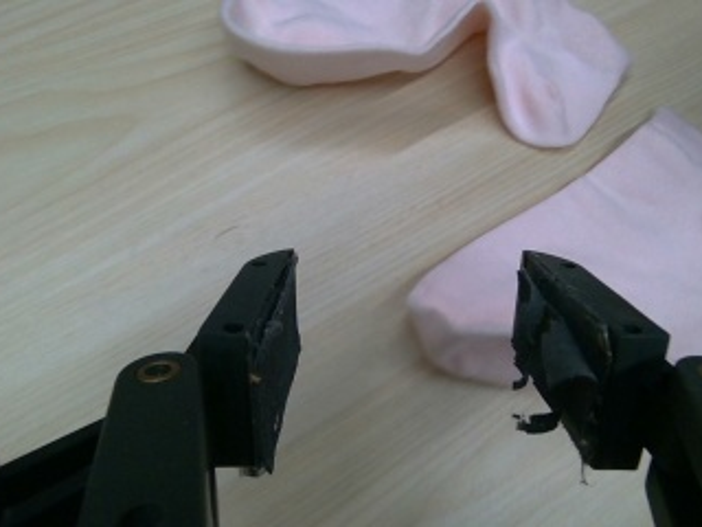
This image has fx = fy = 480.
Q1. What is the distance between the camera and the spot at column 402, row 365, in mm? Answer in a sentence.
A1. The spot at column 402, row 365 lies at roughly 157 millimeters from the camera.

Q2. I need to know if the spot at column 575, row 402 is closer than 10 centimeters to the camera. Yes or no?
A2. yes

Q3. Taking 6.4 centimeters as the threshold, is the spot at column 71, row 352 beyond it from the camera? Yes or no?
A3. yes

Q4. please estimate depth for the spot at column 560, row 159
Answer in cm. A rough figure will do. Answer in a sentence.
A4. The camera sees the spot at column 560, row 159 at a depth of 19 centimeters.

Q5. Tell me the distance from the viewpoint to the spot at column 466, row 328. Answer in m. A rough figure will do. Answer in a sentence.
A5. The distance between the lens and the spot at column 466, row 328 is 0.16 meters.

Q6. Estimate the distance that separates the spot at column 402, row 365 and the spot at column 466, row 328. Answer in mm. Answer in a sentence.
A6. As the crow flies, the spot at column 402, row 365 to the spot at column 466, row 328 is 26 millimeters.

